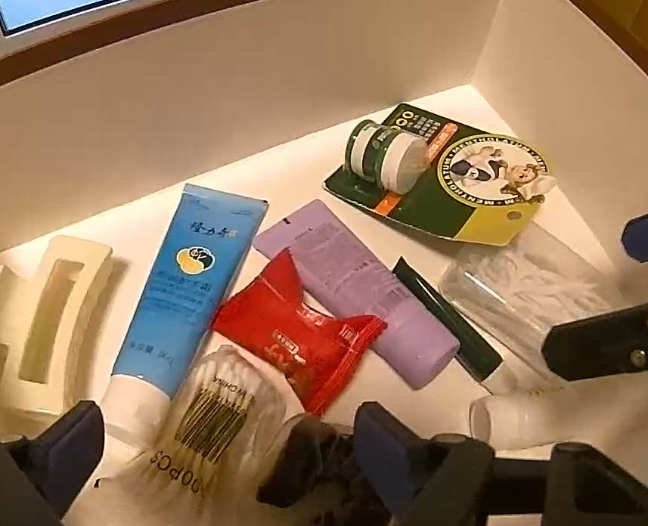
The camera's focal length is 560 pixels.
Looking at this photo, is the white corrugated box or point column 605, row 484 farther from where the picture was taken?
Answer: no white corrugated box in this image
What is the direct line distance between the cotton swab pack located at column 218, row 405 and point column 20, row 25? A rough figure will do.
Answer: about 1563 mm
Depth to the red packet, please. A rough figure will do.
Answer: about 236 mm
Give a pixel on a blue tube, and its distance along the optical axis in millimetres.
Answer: column 180, row 283, 252 mm
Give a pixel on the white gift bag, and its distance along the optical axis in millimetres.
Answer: not found
